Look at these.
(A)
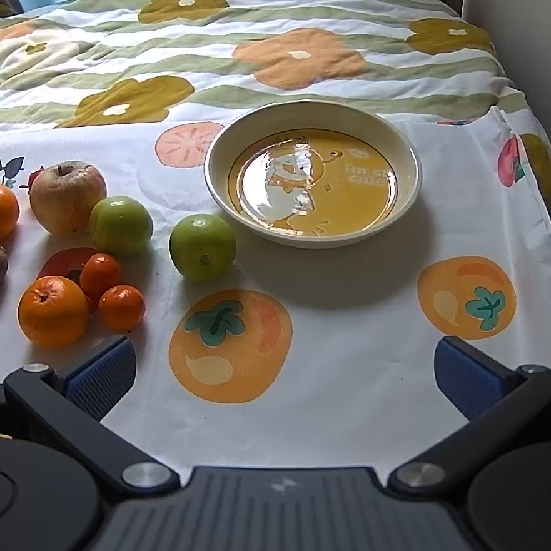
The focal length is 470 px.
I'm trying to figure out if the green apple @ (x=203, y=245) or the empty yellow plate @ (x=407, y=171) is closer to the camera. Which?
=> green apple
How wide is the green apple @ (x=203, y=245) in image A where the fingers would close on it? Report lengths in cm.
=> 5.2
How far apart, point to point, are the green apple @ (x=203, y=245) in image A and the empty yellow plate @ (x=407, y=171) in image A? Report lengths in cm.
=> 20.6
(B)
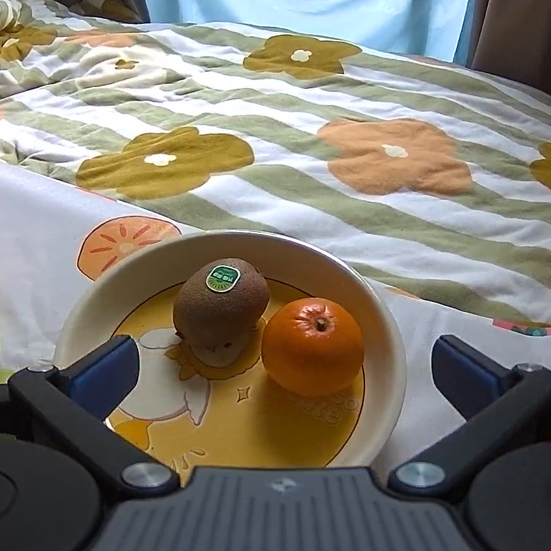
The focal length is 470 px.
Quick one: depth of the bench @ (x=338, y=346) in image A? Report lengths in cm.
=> 33.4
